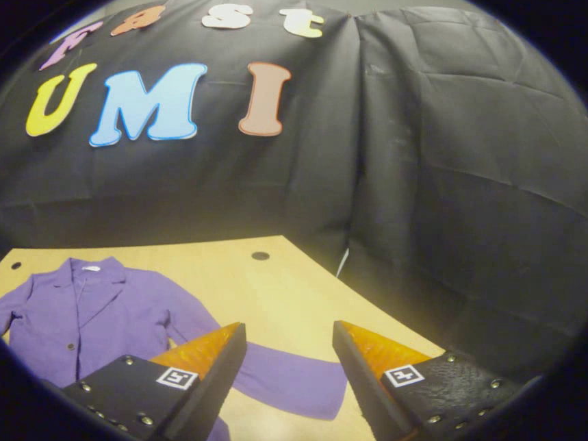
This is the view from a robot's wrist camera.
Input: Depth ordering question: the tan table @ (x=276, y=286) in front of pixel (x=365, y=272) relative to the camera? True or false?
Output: True.
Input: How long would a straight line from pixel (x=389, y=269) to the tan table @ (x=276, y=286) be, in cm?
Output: 41.4
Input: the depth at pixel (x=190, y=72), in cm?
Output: 47.8
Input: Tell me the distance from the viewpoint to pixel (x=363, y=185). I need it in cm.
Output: 76.8
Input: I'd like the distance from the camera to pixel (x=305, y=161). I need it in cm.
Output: 74.5
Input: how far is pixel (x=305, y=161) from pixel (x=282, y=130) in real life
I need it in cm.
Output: 14.7
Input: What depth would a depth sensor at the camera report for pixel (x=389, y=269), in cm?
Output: 68.0
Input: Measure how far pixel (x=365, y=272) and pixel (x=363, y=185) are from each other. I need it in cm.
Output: 36.1
